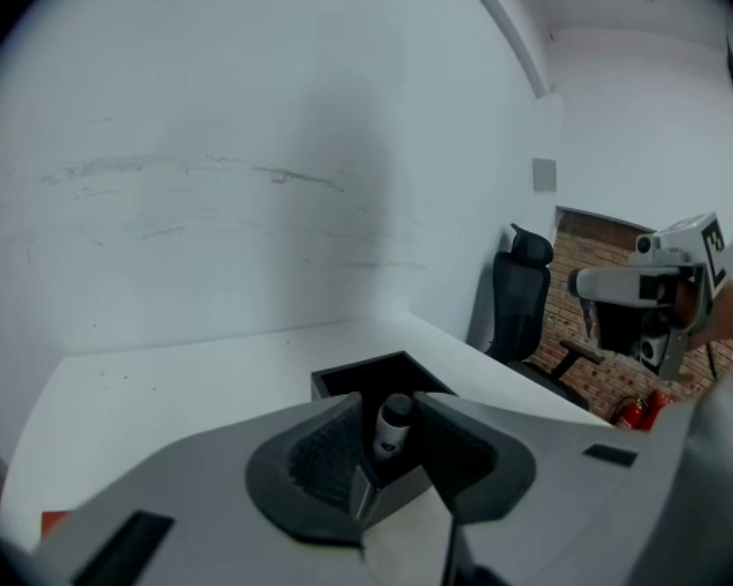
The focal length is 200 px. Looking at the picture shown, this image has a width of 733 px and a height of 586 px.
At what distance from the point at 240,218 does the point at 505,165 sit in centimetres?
98.0

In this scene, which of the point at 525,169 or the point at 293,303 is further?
the point at 525,169

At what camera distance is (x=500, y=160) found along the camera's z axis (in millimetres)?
638

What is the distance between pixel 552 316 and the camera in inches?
41.82

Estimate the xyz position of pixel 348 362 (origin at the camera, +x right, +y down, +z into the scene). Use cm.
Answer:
(-2.9, 11.3, 32.1)

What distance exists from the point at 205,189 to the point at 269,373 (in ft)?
0.92

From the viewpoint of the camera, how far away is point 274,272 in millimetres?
340

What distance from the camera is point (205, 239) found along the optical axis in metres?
0.26

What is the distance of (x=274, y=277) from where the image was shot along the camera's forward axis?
0.34m

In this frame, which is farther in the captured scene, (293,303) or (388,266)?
(388,266)

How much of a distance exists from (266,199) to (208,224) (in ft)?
0.32

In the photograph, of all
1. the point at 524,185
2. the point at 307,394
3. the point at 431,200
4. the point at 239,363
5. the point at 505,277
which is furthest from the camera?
the point at 524,185

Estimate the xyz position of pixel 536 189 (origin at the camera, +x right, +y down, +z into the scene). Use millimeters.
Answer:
(1048, -657, 946)

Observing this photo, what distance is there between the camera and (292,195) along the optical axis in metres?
0.31

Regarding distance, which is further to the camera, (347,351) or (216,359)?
(347,351)

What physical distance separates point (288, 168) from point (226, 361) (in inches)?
12.38

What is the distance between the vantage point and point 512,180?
74.2cm

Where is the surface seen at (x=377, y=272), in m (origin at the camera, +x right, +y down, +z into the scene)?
(0.025, -0.049, 0.469)

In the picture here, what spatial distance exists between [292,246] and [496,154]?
82.1cm

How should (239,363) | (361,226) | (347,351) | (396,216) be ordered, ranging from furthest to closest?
(396,216)
(361,226)
(347,351)
(239,363)

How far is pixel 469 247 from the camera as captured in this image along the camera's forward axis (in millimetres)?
671

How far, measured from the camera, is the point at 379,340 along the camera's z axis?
1.314ft

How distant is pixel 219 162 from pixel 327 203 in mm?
188
